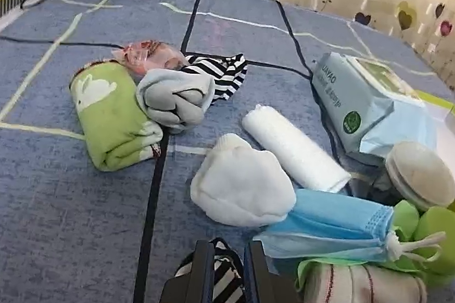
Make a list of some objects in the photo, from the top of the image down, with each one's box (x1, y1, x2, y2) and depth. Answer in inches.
1. wet wipes package: [312, 52, 436, 165]; 10.9 in
2. black white striped sock: [181, 54, 248, 100]; 11.7 in
3. green rolled towel: [69, 62, 163, 171]; 8.8 in
4. white cloth: [136, 69, 216, 133]; 8.9 in
5. white rolled towel: [242, 105, 351, 193]; 10.2 in
6. white cloth: [191, 134, 296, 227]; 7.7 in
7. blue face mask: [256, 189, 444, 263]; 7.1 in

